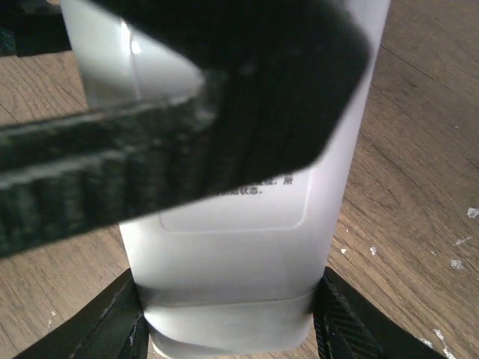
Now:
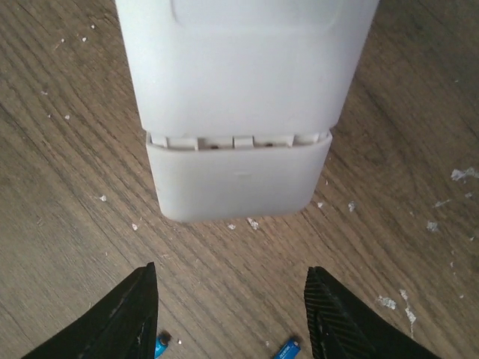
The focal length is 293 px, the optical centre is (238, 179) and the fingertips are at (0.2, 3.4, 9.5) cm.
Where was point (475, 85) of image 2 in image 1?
[475, 128]
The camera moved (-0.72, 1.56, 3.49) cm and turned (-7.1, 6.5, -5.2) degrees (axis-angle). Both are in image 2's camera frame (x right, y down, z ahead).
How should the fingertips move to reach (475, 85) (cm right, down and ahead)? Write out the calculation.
Match in image 1: (475, 128)
Lens distortion: small
Without the rotation = (475, 128) rotated by (7.1, -6.5, 5.2) degrees = (434, 115)
Shift in x = 434 − 475 = -41 px
Pixels from centre = 434 − 238 = 196 px
Depth = (focal length × move right − pixels from centre × move ahead) ÷ shift = (293 × (-0.72) − 196 × 3.49) ÷ (-41) = (-210.96 − 684.04) ÷ (-41) = -895 ÷ (-41) = 21.8 cm
Right of the camera ≈ 17.9 cm
Down from the camera ≈ -7.1 cm
Offset = (right, down, depth) − fingertips = (17.9, -7.1, 21.8) − (0.2, 3.4, 9.5) = (17.7, -10.5, 12.3) cm
Between the fingers? no
